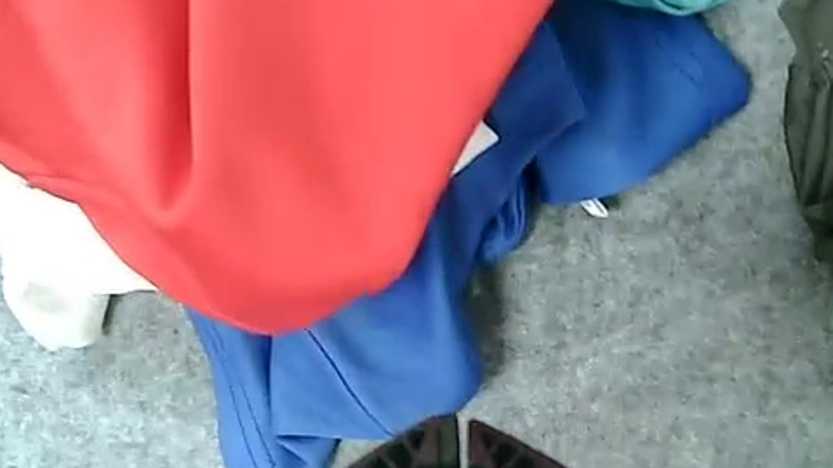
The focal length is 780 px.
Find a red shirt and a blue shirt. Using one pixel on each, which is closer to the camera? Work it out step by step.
Red shirt: at (247, 77), depth ≈ 14.7 cm
Blue shirt: at (473, 214), depth ≈ 24.8 cm
Comparison: 14.7 < 24.8
Answer: red shirt
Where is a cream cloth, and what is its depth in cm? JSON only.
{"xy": [39, 279], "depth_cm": 27.9}
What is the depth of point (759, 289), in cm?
24.8
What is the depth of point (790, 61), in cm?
25.1
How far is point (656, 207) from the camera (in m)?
0.26
